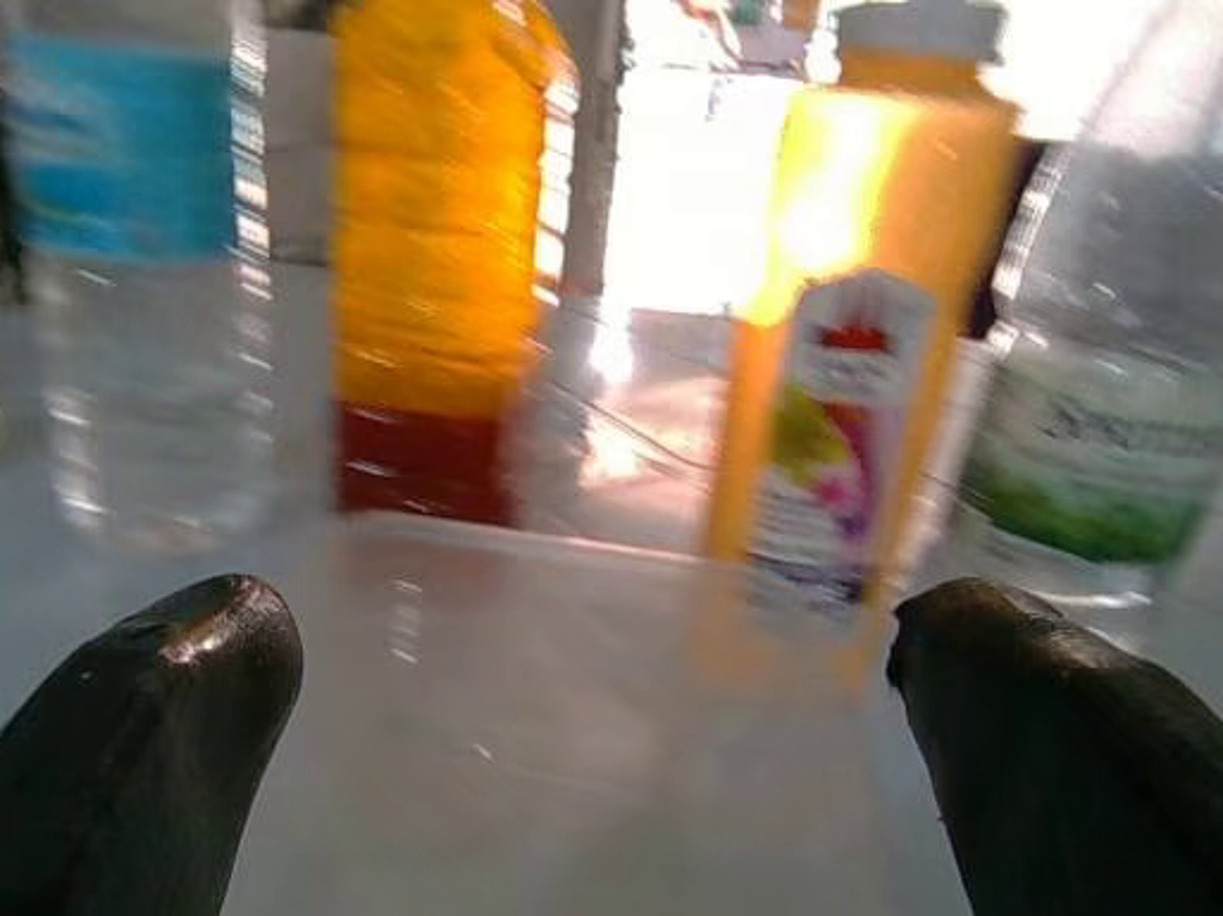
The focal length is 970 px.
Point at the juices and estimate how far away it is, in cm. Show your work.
Location: (437, 261)
Endpoints: (332, 262), (535, 262)
Apparent size = 535 - 332 = 203 px
Actual size ≈ 5.9 cm
Distance = focal length × actual size / apparent size = 970 × 5.9 / 203 = 28.2 cm
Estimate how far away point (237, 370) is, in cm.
30.0
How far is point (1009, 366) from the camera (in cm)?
26.3
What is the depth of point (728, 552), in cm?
27.9
